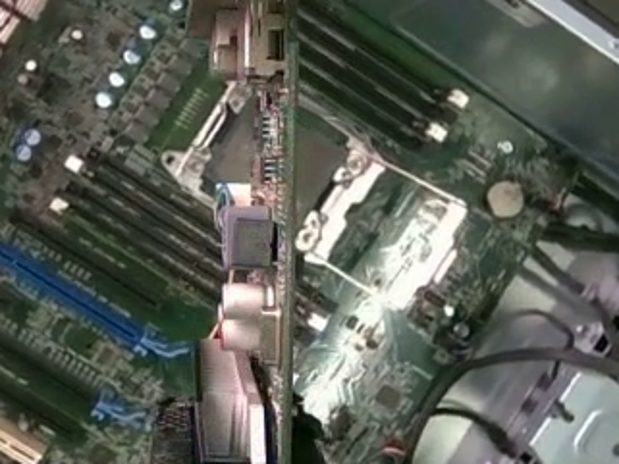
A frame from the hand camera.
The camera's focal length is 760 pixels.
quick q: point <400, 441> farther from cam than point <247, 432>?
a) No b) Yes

b

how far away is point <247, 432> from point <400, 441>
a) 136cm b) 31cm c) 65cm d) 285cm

b

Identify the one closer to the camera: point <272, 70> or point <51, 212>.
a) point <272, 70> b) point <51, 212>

a

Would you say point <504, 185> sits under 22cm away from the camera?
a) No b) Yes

a

